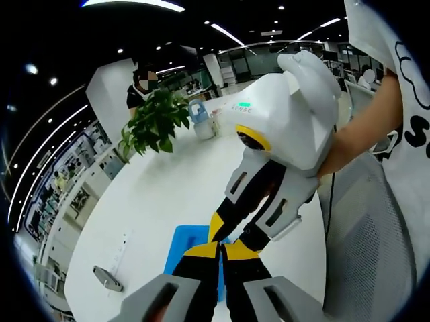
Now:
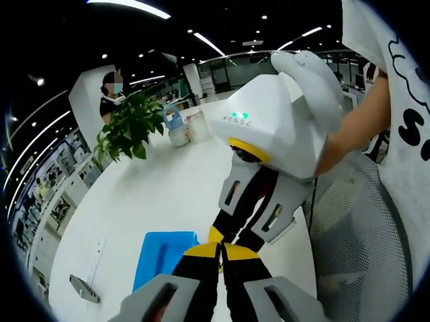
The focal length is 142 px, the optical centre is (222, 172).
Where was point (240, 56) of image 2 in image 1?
[260, 46]
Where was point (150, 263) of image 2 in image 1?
[178, 254]
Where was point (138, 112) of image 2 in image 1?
[164, 107]
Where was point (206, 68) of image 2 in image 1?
[226, 57]
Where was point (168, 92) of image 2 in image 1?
[189, 82]
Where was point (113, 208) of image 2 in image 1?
[139, 200]
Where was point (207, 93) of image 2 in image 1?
[228, 83]
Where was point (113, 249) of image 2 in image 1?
[140, 240]
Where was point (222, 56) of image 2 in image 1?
[241, 45]
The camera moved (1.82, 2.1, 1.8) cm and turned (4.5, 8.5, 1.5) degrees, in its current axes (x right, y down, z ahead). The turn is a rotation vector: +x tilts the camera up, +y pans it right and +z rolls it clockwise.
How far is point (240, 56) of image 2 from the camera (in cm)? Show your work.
Same point in image 1: (260, 46)
Lens distortion: too large to triangulate
Depth ≈ 406.9 cm
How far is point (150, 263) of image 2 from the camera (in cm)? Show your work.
Same point in image 1: (178, 254)
Lens distortion: too large to triangulate
Depth ≈ 22.1 cm
